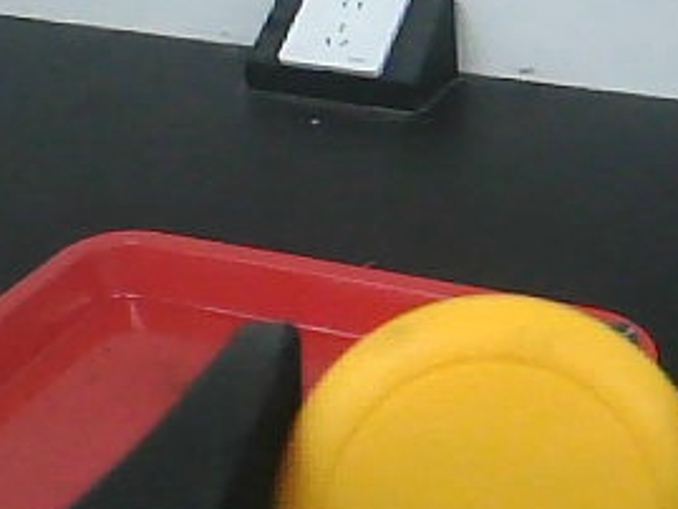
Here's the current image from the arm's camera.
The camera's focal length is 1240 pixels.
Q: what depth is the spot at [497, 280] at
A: 72.0 cm
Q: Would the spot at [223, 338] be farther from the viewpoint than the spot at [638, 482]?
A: yes
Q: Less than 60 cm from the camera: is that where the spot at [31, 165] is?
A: no
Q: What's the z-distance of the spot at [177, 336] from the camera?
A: 69.0 cm
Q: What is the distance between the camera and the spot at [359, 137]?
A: 90.9 cm
